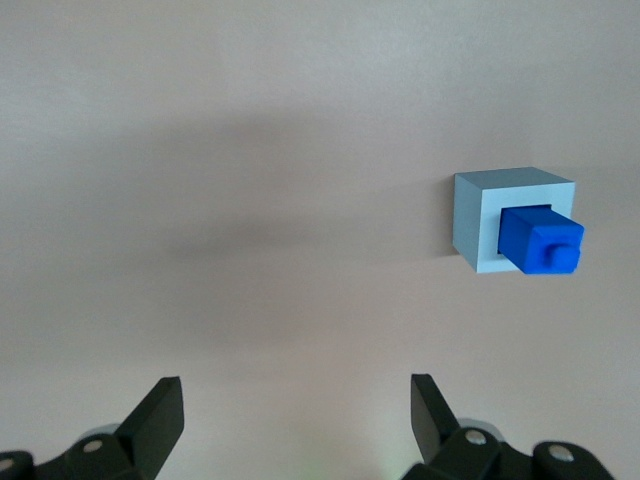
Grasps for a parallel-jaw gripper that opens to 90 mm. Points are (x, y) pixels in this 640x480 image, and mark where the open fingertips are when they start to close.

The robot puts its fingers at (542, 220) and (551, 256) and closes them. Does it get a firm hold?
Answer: No

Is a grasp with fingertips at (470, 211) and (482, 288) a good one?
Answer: No

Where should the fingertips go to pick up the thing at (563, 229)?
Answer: [[515, 280], [576, 208]]

